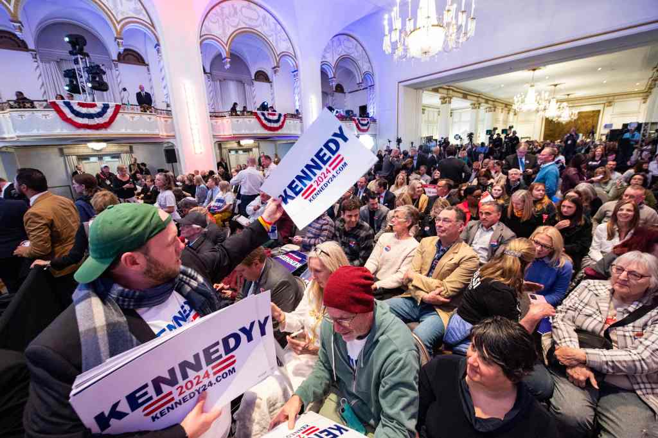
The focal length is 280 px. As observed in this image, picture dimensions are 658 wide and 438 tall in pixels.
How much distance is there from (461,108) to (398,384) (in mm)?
26374

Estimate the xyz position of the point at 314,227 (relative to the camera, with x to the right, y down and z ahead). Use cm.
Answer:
(-21, 12, 398)

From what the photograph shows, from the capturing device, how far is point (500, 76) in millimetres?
14719

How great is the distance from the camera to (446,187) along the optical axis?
496 centimetres

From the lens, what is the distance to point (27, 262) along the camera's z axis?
10.4ft

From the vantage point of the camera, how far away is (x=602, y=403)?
1.68 m

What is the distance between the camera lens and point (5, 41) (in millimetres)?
11148

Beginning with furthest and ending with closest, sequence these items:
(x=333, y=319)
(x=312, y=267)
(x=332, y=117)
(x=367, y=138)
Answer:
(x=367, y=138) → (x=312, y=267) → (x=332, y=117) → (x=333, y=319)

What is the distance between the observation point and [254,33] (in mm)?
12984

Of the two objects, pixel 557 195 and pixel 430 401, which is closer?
pixel 430 401

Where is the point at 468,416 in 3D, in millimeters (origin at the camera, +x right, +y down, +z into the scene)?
(631, 890, 1253)

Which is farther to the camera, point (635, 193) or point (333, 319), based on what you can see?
point (635, 193)

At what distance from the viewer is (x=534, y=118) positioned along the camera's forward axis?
79.5 feet

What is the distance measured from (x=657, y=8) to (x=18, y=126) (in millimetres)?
19494

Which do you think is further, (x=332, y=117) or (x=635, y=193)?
(x=635, y=193)

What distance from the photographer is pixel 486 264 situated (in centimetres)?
219

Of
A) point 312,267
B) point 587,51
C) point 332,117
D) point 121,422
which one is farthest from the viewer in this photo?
point 587,51

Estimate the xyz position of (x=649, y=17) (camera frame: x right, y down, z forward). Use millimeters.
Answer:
(9034, -5690, 7828)

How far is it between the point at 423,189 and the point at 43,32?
18003 millimetres

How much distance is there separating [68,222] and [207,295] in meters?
2.79

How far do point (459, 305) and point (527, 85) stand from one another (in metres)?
20.8

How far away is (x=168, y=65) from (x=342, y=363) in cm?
1278

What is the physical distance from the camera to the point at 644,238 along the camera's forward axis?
2.35 meters
